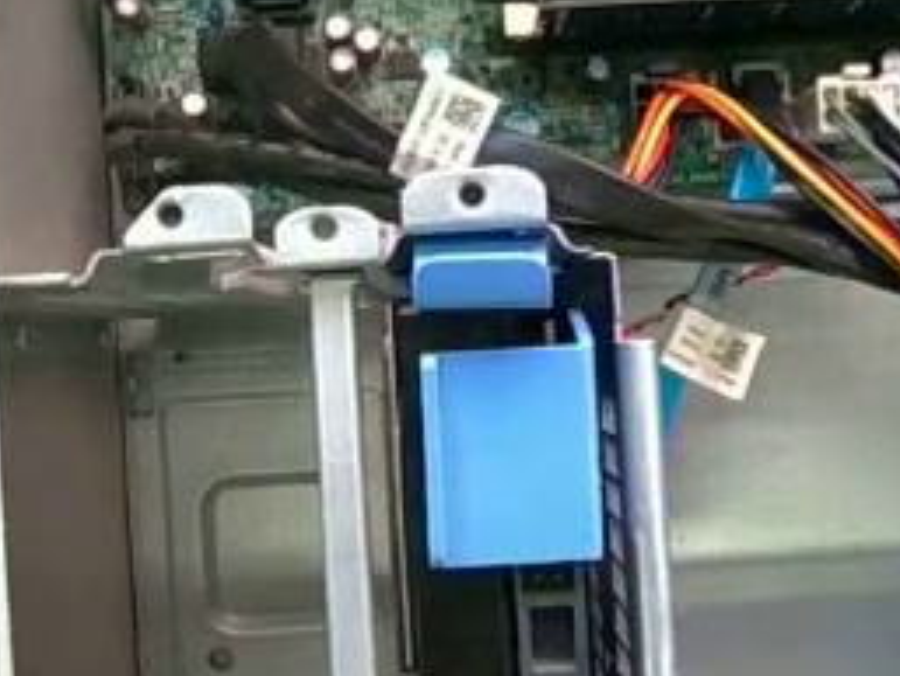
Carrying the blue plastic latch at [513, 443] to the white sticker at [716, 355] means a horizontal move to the right in the frame.
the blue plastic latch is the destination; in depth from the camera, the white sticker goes closer
